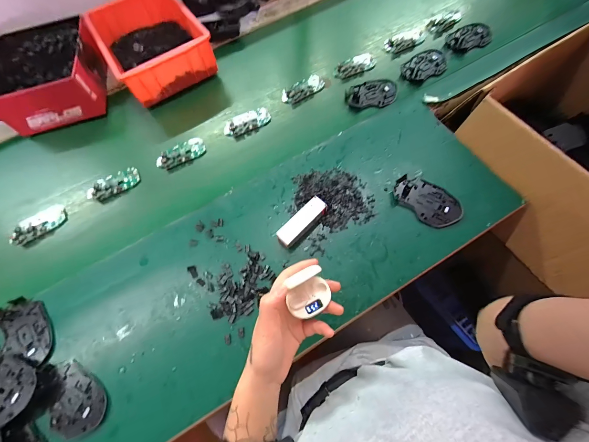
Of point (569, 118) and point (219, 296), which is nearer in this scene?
point (219, 296)

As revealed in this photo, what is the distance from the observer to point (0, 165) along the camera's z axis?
1.964 feet

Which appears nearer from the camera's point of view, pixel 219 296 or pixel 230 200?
pixel 219 296

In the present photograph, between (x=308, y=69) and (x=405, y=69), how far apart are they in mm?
304

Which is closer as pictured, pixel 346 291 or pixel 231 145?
pixel 346 291

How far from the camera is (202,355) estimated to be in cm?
39.9

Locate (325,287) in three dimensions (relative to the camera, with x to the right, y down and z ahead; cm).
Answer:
(3.9, 8.3, 33.1)

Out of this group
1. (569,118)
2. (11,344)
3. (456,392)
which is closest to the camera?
(456,392)

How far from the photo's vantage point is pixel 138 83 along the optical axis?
0.539m

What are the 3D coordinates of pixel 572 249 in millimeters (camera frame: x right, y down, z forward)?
(457, 47, 435)

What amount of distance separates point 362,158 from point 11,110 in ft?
2.316

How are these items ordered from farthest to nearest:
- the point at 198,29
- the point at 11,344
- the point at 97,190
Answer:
the point at 198,29 > the point at 97,190 > the point at 11,344

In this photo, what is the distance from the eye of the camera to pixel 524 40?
0.622m

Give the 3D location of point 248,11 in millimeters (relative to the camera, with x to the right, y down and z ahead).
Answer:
(-123, -558, 706)

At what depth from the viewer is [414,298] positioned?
78.5 centimetres

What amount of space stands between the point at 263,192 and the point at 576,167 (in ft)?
1.583

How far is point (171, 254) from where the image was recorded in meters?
0.453

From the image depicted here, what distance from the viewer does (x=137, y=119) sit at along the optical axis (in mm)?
597

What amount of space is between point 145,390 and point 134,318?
0.345 feet

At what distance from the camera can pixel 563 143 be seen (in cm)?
67.1

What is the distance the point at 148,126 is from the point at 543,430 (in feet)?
2.440

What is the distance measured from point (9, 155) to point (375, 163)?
2.648ft

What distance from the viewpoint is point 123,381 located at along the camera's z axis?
38.6 cm
